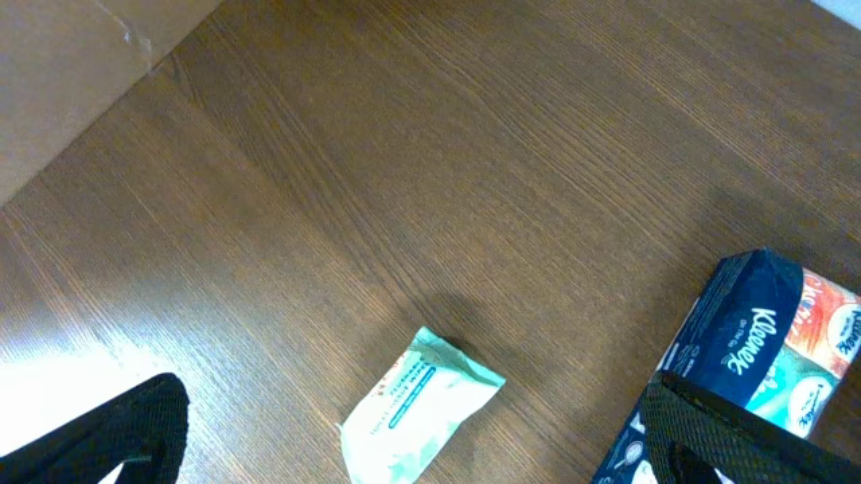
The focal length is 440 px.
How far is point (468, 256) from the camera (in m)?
0.349
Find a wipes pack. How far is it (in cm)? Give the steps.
Position in the image: (435, 387)
Endpoints: (376, 386), (443, 442)
Size in pixels = sqrt((443 - 376)^2 + (442 - 386)^2) = 87 px
True size: about 5.9 cm
Depth = focal length * true size / size in pixels = 440 * 5.9 / 87 = 29.8 cm
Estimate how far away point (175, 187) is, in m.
0.391
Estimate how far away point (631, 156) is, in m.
0.352
